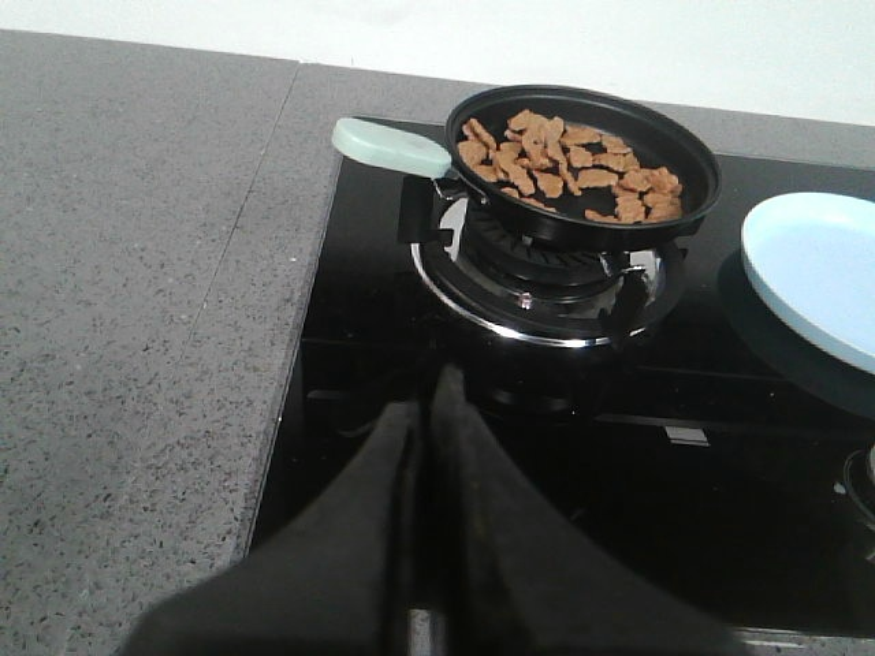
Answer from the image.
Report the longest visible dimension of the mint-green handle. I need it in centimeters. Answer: 6.3 centimeters
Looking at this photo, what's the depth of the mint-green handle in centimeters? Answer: 31.4 centimeters
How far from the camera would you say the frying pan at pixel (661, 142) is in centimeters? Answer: 44.0 centimeters
